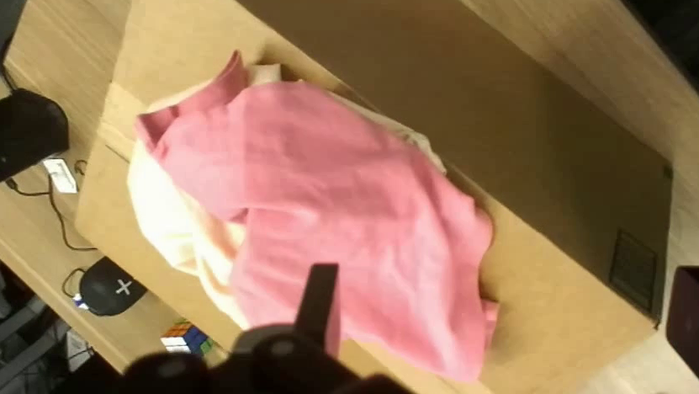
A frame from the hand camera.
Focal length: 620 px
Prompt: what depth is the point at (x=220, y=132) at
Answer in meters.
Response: 0.364

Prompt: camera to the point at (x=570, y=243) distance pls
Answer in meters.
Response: 0.434

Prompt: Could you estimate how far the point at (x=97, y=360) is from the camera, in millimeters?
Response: 2511

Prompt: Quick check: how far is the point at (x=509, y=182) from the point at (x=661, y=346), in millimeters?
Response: 458

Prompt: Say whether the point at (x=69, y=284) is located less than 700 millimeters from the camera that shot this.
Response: no

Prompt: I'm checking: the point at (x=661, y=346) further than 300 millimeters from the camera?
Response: yes

